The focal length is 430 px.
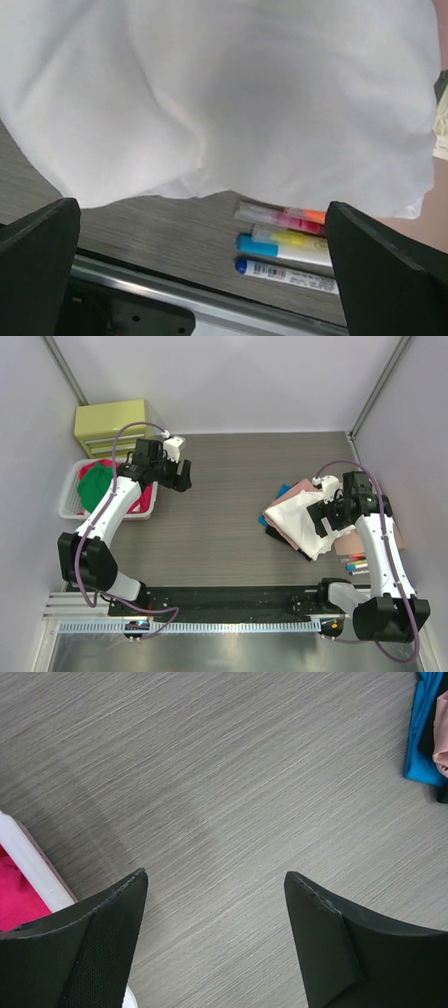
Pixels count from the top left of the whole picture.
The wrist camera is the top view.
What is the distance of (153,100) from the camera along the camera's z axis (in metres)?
0.186

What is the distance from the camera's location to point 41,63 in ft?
0.558

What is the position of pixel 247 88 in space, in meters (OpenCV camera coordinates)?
(0.010, -0.034, 0.181)

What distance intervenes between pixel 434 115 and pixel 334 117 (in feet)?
0.158

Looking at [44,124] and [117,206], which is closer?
[44,124]

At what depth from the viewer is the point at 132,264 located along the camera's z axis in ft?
1.113

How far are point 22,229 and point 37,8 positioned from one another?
9.3 cm

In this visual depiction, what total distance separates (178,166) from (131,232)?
0.132 m

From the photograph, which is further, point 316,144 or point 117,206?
point 117,206

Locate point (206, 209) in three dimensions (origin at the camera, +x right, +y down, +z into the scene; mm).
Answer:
(-13, 31, 322)

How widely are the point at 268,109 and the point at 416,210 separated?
0.090m

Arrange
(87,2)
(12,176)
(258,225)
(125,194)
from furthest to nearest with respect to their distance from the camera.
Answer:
1. (258,225)
2. (12,176)
3. (125,194)
4. (87,2)

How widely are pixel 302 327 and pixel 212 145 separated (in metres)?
0.254

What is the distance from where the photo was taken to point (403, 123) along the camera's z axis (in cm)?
18.8

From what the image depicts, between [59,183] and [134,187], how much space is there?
3.8 cm

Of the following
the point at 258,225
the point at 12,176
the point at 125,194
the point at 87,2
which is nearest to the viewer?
the point at 87,2

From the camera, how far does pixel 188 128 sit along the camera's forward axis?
0.198m

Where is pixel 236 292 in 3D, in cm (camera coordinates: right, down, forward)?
(1.0, 10.4, 36.2)

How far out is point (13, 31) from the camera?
16.2 centimetres

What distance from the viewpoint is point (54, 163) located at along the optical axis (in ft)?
0.668

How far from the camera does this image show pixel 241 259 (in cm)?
34.3

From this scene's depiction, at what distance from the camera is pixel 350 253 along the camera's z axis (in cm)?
12.5

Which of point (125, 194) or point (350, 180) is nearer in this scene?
point (350, 180)
